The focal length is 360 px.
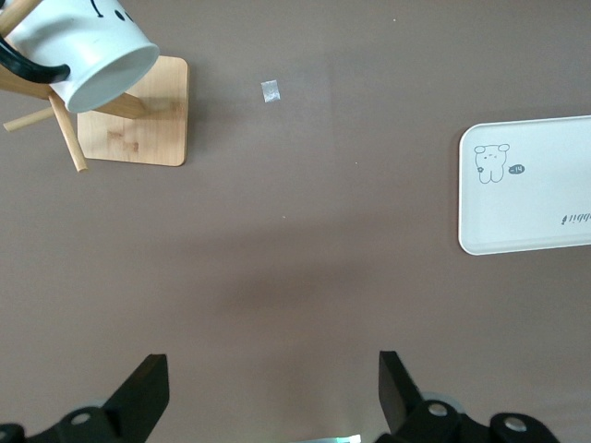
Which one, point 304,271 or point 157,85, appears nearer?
point 157,85

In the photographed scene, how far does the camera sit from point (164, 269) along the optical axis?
597 millimetres

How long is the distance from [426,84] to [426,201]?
0.613 feet

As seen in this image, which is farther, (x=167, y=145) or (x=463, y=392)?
(x=463, y=392)

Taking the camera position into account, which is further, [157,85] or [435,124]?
[435,124]

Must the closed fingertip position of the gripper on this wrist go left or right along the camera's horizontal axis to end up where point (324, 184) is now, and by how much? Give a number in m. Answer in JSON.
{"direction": "right", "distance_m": 0.053}

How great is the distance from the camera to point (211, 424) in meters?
0.66

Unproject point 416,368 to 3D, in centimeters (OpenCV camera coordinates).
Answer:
(21.8, 26.6, 66.0)

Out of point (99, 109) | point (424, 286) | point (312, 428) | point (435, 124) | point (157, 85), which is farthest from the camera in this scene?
point (312, 428)

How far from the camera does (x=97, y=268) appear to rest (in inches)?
23.26

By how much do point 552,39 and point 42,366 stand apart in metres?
1.01

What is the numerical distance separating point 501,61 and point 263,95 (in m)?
0.38

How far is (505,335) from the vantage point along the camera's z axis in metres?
0.66

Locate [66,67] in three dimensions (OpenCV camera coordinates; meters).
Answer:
(-0.174, -0.119, 0.267)

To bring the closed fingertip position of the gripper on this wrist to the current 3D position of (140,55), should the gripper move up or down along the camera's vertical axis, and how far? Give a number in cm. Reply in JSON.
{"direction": "up", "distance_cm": 21.8}

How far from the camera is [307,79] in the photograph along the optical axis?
55.0cm

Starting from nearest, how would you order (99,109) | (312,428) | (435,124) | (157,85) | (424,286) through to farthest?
(99,109) < (157,85) < (435,124) < (424,286) < (312,428)

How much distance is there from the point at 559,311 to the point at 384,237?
365 mm

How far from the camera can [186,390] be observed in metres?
0.64

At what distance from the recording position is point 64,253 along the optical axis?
58.3 centimetres

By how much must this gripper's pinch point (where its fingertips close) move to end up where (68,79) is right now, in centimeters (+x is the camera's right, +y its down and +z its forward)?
(-16.6, -17.4, 10.8)

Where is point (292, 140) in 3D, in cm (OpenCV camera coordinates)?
(-1.0, -13.4, 56.7)

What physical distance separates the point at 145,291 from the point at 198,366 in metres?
0.17

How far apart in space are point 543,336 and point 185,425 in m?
0.69

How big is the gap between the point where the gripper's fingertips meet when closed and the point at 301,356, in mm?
509

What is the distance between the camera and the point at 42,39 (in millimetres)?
261

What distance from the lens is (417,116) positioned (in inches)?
22.45
